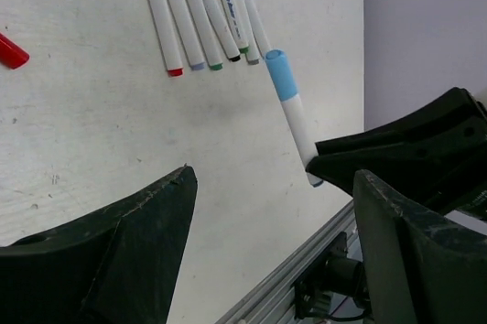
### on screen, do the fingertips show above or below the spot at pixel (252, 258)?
In the frame, the fingertips are above the spot at pixel (252, 258).

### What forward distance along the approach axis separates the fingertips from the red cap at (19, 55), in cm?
That'd be 8.3 cm.

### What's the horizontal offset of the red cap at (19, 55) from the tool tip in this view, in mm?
It's 149 mm to the left.

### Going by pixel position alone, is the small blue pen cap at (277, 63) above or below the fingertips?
In the picture, the small blue pen cap at (277, 63) is above the fingertips.

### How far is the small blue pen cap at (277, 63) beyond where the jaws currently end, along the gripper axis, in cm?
8.3 cm along the approach axis.

